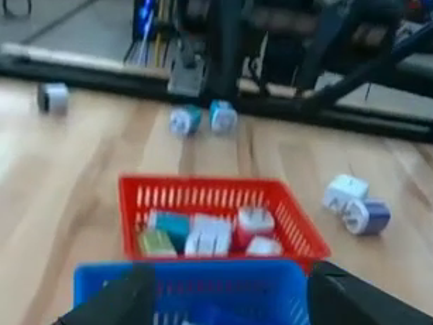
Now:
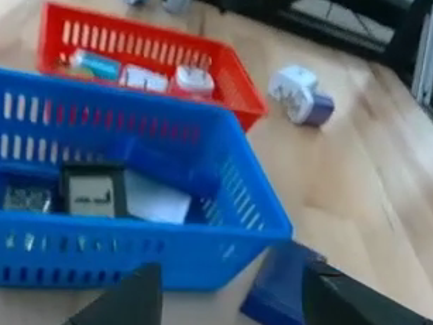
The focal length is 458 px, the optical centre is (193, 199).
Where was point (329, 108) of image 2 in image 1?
[385, 216]
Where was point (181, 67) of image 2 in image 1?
[242, 209]
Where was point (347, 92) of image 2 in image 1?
[398, 183]
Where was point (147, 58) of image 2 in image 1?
[210, 205]
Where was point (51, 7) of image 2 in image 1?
[124, 180]
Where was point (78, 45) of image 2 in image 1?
[150, 206]
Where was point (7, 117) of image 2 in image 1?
hidden
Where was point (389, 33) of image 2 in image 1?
[432, 108]
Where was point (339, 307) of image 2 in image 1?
on the gripper
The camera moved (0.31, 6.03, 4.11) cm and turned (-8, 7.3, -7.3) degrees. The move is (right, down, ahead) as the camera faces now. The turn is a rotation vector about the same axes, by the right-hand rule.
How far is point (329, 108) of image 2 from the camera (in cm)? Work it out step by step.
Same point in image 1: (385, 216)
Lens distortion: small
Corrected for the turn = (385, 216) rotated by (8, -7.3, 7.3) degrees = (320, 172)
Parallax in y = 172 - 108 = 64 px
Pixels from centre = 172 - 199 = -27 px
Depth = (focal length × move down - pixels from centre × move ahead) / parallax = (458 × 6.03 - (-27) × 4.11) / 64 = (2761.74 - (-110.97)) / 64 = 2872.71 / 64 = 44.9 cm
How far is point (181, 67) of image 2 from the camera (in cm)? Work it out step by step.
Same point in image 1: (242, 209)
Lens distortion: small
Corrected for the turn = (242, 209) rotated by (8, -7.3, 7.3) degrees = (186, 147)
Parallax in y = 147 - 67 = 80 px
Pixels from centre = 147 - 199 = -52 px
Depth = (focal length × move down - pixels from centre × move ahead) / parallax = (458 × 6.03 - (-52) × 4.11) / 80 = (2761.74 - (-213.72)) / 80 = 2975.46 / 80 = 37.2 cm
